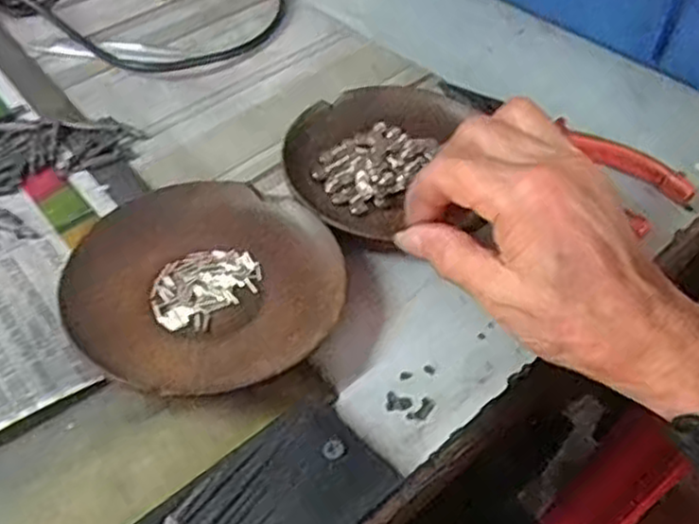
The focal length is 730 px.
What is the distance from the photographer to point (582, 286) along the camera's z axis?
25.9 centimetres

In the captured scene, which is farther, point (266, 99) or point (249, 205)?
point (266, 99)

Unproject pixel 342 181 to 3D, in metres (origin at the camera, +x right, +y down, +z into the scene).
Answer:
(-0.003, -0.040, 0.360)

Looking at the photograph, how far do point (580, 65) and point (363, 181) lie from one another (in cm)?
18.1

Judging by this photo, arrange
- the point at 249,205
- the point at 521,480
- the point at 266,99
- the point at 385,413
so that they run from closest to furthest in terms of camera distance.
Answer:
1. the point at 385,413
2. the point at 249,205
3. the point at 266,99
4. the point at 521,480

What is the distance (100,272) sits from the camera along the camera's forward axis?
31.1 centimetres

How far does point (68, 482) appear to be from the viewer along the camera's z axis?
0.857 feet

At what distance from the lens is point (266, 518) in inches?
9.66

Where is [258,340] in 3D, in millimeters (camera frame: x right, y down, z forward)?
(-36, 31, 292)

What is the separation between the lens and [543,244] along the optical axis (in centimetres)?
25.9

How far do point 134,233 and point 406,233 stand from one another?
12.1cm

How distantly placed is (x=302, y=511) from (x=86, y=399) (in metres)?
0.097

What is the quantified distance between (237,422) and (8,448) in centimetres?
8.3

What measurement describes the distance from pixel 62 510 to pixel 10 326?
8.7 cm

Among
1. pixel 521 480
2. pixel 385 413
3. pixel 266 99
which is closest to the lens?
pixel 385 413

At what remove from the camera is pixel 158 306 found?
0.306 m

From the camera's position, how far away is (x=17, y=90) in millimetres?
416

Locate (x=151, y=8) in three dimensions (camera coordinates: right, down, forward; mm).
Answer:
(-132, -169, 485)

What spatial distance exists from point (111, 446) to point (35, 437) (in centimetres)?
2.8

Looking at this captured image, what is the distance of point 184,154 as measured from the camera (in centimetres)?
38.8

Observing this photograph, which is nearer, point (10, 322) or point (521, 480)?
point (10, 322)

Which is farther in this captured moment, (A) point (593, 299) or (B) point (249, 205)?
(B) point (249, 205)

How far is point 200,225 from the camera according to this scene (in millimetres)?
337
